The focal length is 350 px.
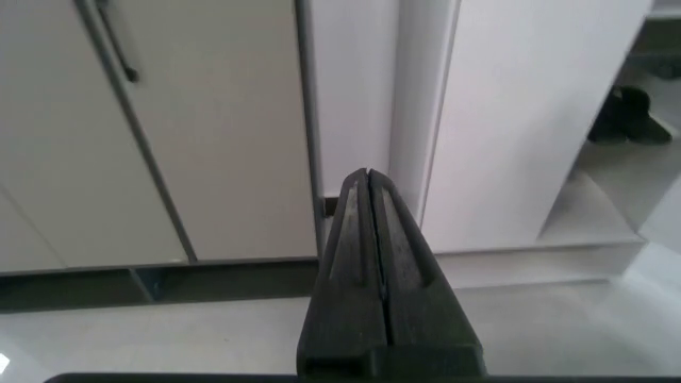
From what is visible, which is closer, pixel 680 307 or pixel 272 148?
pixel 272 148

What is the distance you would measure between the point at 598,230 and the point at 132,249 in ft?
2.98

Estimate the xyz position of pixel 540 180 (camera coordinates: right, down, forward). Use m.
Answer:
(0.335, -0.028, 0.578)

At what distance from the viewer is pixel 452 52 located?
1.453 feet

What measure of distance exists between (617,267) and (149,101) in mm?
954

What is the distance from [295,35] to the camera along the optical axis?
0.42m

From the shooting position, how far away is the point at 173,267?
77.6 centimetres

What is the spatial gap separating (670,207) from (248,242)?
0.77 metres

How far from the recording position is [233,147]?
50.7cm

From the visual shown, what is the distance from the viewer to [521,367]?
63.9cm

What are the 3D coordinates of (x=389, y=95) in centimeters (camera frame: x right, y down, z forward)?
(10.9, -22.0, 75.2)

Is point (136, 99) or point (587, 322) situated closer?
point (136, 99)

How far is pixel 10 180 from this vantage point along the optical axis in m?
0.52

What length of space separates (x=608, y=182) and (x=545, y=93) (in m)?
0.43

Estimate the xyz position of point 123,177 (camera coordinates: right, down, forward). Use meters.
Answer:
(-0.330, -0.030, 0.527)

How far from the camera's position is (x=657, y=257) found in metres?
0.82

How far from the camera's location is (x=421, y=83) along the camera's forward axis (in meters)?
0.53

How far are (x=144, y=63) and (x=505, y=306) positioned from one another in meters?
0.78

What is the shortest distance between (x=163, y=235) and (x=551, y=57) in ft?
2.16

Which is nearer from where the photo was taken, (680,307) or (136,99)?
(136,99)

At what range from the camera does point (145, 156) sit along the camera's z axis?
50.8 centimetres
